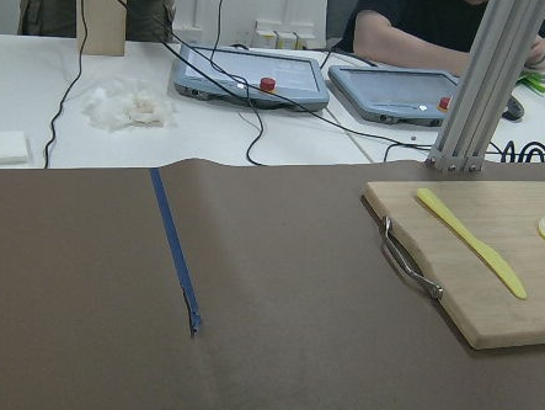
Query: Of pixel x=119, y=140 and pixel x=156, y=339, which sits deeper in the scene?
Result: Pixel x=119, y=140.
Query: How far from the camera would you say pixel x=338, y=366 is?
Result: 18.1 in.
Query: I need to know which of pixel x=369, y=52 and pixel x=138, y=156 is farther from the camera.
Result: Pixel x=369, y=52.
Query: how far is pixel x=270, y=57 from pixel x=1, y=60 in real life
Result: 21.1 in.
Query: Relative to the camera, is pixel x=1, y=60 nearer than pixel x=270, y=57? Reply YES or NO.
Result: YES.
